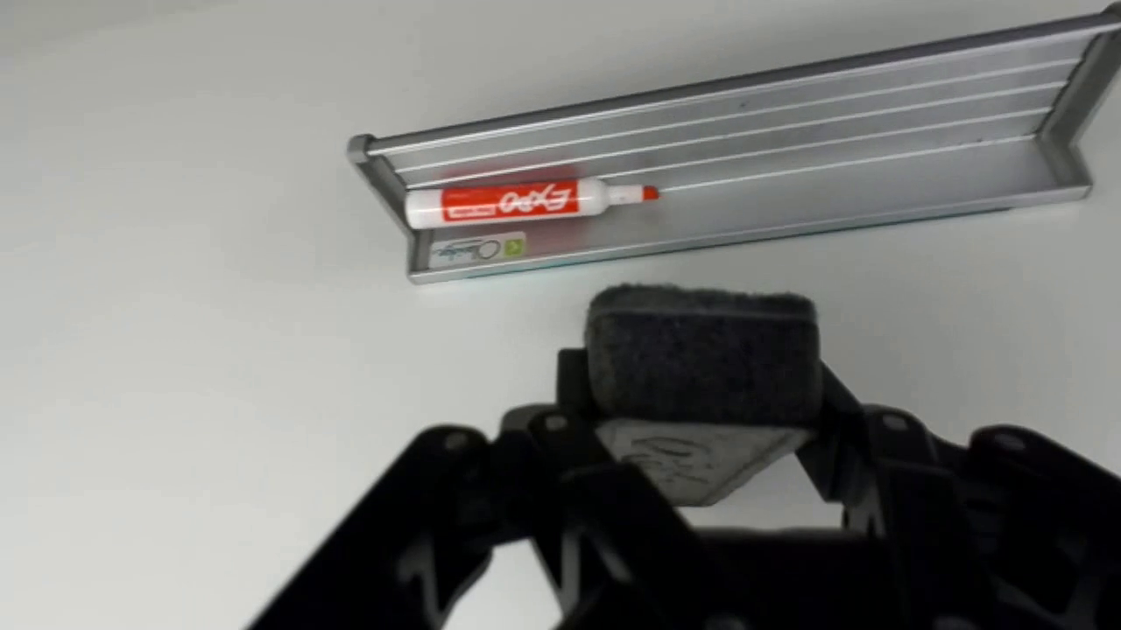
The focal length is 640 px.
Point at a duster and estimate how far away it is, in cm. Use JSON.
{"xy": [701, 364], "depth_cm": 13.0}
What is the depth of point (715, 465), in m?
0.154
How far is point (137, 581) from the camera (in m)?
0.288
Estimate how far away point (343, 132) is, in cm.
39.9
